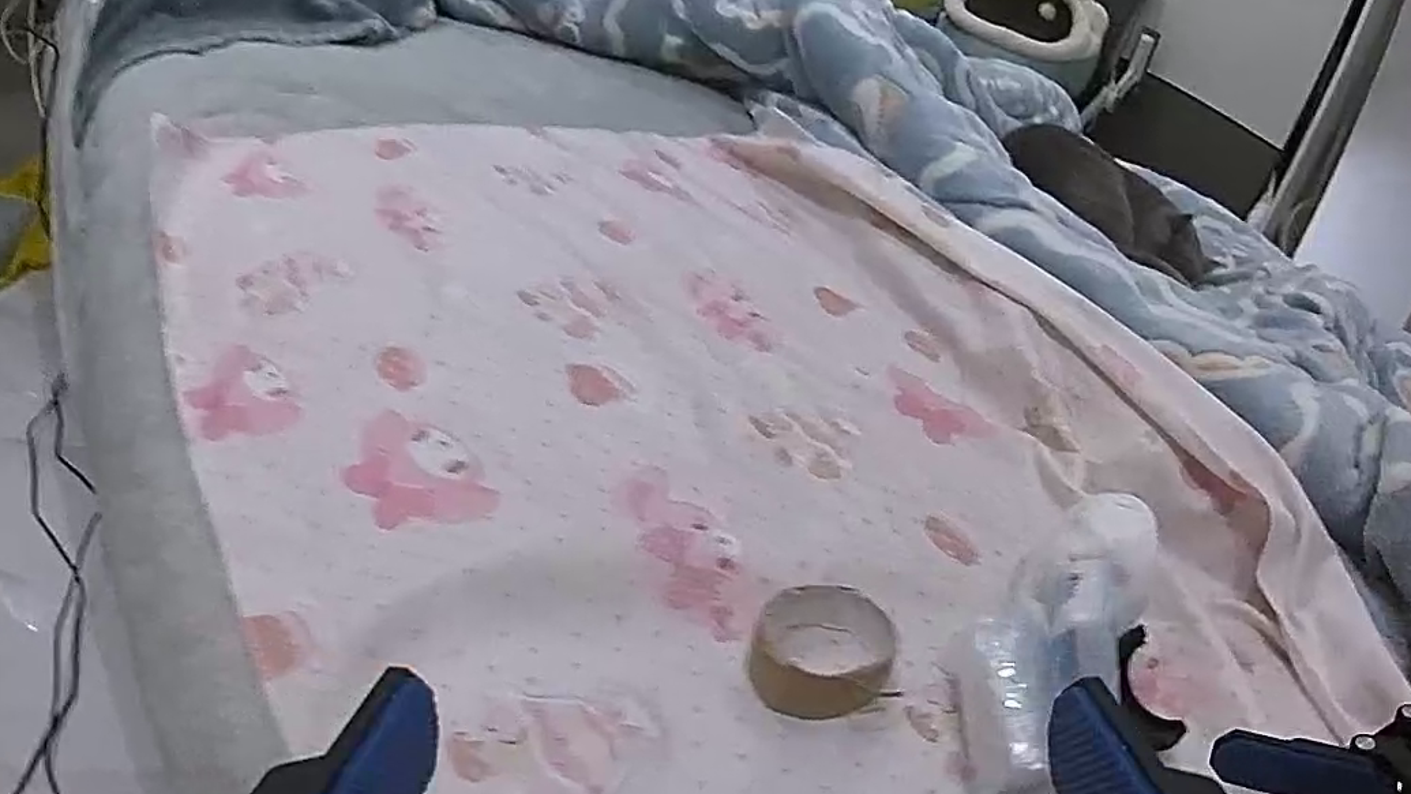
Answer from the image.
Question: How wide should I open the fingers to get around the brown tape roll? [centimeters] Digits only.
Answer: 4.9

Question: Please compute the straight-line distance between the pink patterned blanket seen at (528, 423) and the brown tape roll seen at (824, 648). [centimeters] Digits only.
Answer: 15.2

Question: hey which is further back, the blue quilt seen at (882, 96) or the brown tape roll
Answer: blue quilt

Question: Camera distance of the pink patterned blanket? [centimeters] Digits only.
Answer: 33.2

